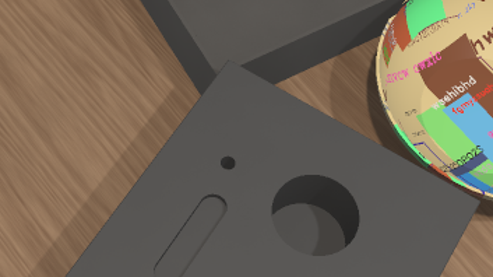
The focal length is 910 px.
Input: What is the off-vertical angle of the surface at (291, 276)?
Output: 90 deg
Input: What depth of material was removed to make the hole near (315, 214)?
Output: 30mm
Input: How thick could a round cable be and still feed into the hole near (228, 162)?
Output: 6mm
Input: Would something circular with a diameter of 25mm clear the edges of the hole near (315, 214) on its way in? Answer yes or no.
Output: Yes
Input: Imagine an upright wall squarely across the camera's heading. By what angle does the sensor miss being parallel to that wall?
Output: 61 deg
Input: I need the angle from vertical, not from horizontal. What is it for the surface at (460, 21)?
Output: 47 deg
